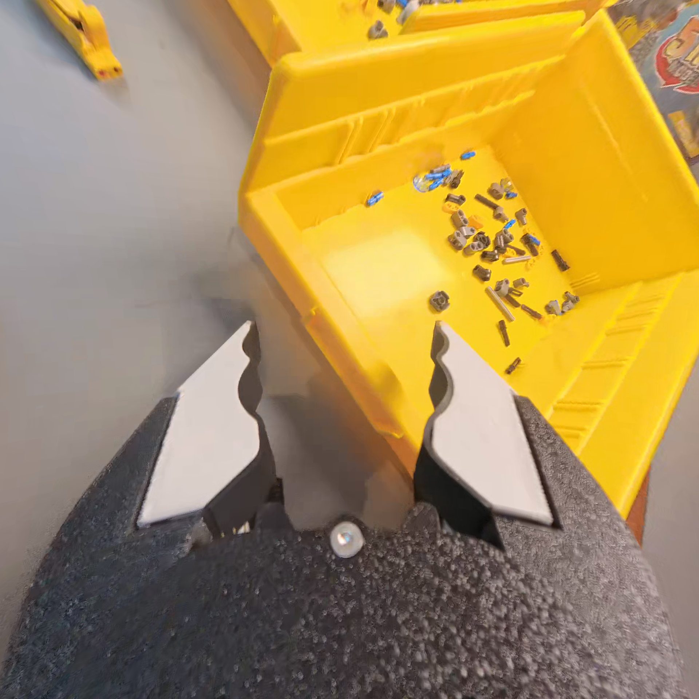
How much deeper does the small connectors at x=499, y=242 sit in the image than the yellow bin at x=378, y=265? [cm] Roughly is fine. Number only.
5

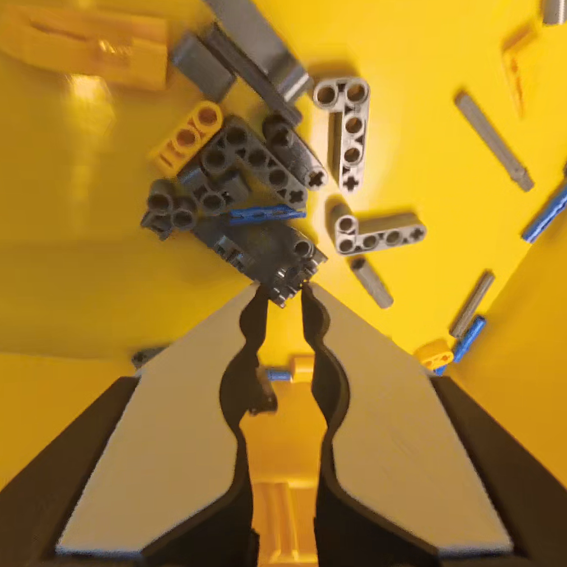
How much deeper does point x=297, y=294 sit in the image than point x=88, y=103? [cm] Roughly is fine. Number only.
5

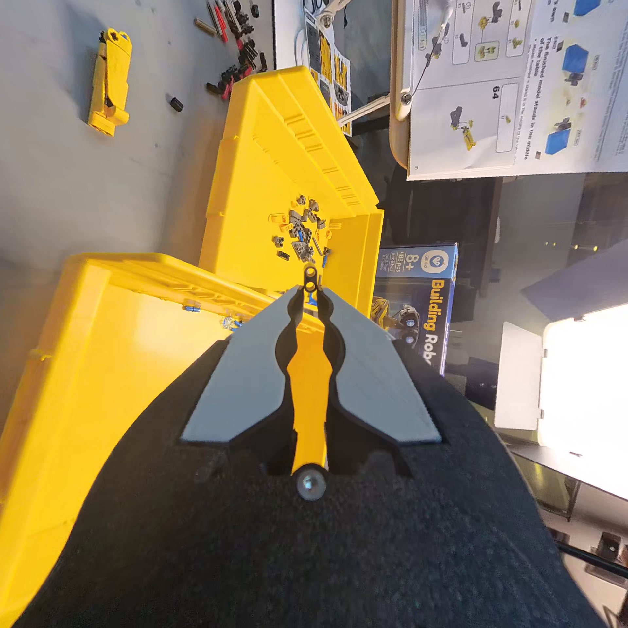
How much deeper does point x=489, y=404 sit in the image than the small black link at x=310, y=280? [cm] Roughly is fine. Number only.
31

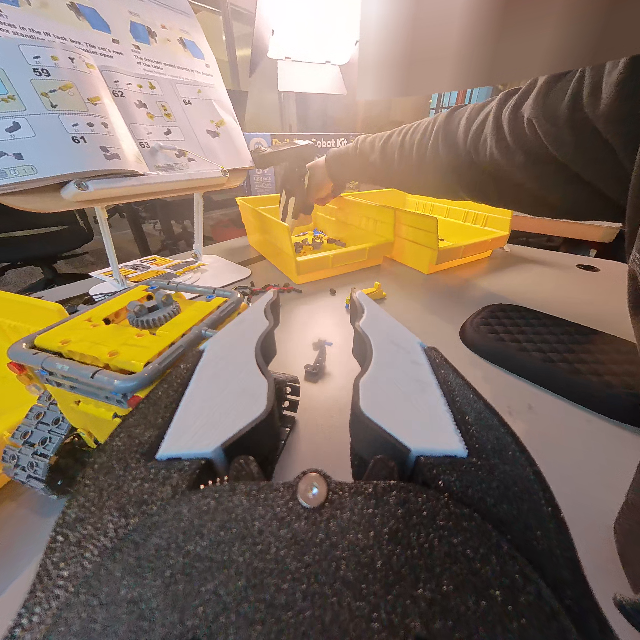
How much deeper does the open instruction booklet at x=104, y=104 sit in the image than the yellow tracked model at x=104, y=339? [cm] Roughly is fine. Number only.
17

